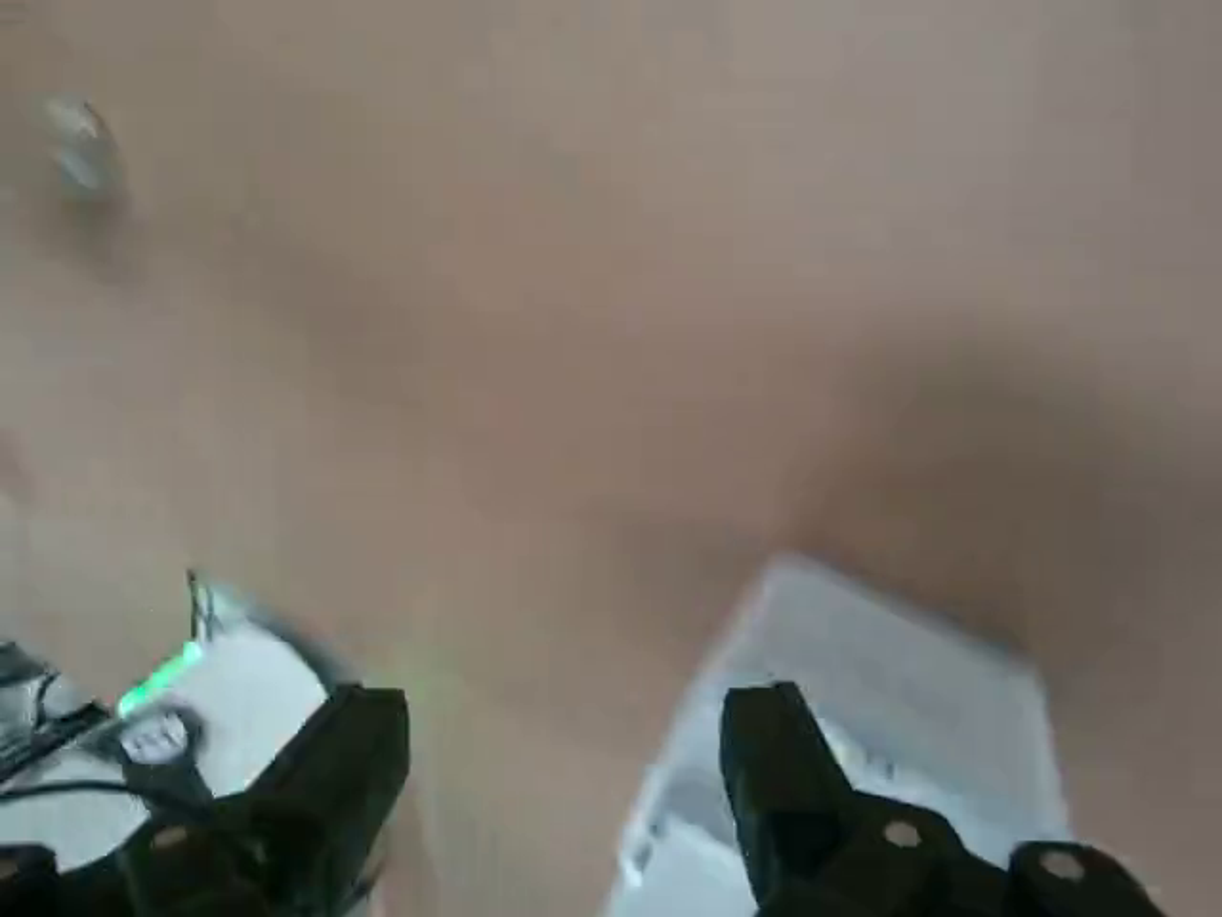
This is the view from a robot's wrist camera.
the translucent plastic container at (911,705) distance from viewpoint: 0.316 meters
